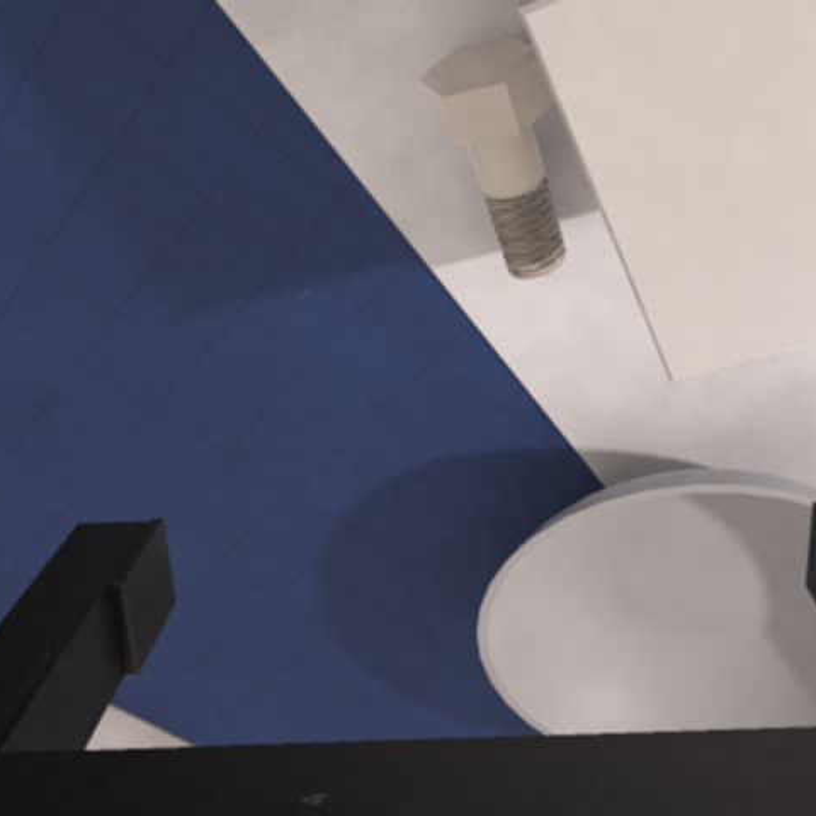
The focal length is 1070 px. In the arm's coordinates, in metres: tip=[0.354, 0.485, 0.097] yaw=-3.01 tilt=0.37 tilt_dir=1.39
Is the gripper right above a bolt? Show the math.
Bolt: at (500, 136)
Where the gripper would land: (551, 121)
Offset right in the image ≈ -0.010 m
Offset up in the image ≈ 0.007 m
Image right, in the arm's axes = (cos(yaw), sin(yaw)) = (cos(-3.01), sin(-3.01)) = (-0.991, -0.131)
Image up, in the arm's axes = (-sin(yaw), cos(yaw)) = (0.131, -0.991)
Move = offset right * image right + offset up * image up = -0.010 * (-0.991, -0.131) + 0.007 * (0.131, -0.991) = (0.011, -0.006) m
Target = tip + move = (0.354, 0.485) + (0.011, -0.006) = (0.365, 0.479) m
Distance to move = sqrt(0.011^2 + (-0.006)^2) = 0.013 m
Lined up (within 0.02 m)? 0.013 < 0.02, so yes
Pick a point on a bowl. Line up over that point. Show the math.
Bowl: at (672, 614)
Where the gripper would land: (551, 121)
Offset right in the image ≈ 0.046 m
Offset up in the image ≈ -0.178 m
Image right, in the arm's axes = (cos(yaw), sin(yaw)) = (cos(-3.01), sin(-3.01)) = (-0.991, -0.131)
Image up, in the arm's axes = (-sin(yaw), cos(yaw)) = (0.131, -0.991)
Move = offset right * image right + offset up * image up = 0.046 * (-0.991, -0.131) + (-0.178) * (0.131, -0.991) = (-0.069, 0.170) m
Target = tip + move = (0.354, 0.485) + (-0.069, 0.170) = (0.285, 0.655) m
Distance to move = sqrt((-0.069)^2 + 0.170^2) = 0.183 m
Lined up before moving (within 0.02 m)? 0.183 >= 0.02, so no
